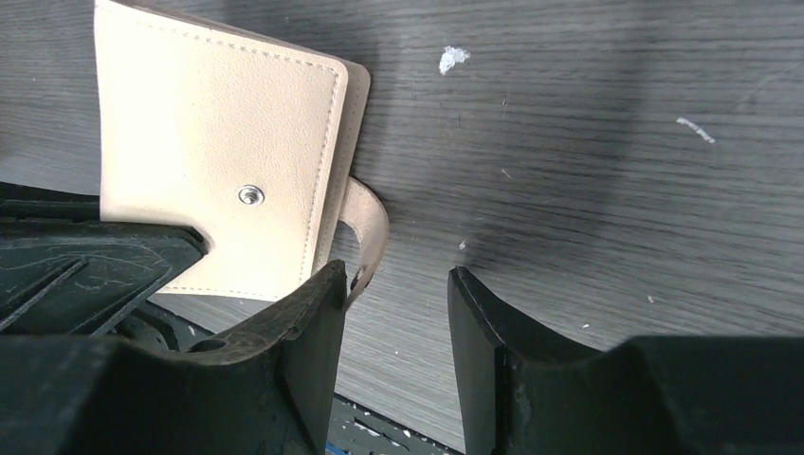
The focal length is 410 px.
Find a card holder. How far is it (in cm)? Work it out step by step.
Position in the image: (232, 106)
Edges: (101, 148), (353, 154)
Apparent span = √((353 − 101)² + (154 − 148)²) = 252 px
Real span ≈ 8.1 cm
Distance from the camera = focal length × real span / apparent span = 410 × 8.1 / 252 = 13.2 cm
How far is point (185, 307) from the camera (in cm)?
31.1
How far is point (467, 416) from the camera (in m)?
0.112
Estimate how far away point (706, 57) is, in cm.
9.0
